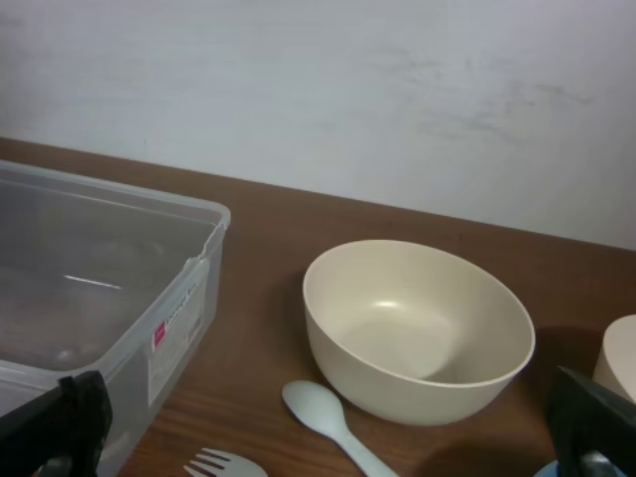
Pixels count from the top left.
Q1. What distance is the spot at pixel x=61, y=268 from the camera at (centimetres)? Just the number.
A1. 38.2

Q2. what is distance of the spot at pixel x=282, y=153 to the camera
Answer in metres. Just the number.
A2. 0.624

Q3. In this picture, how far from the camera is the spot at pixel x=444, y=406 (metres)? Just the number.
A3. 0.260

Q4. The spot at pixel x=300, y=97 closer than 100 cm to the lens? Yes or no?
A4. yes

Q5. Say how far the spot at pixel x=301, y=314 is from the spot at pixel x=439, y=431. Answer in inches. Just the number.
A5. 5.9

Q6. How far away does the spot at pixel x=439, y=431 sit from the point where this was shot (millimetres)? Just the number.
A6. 295

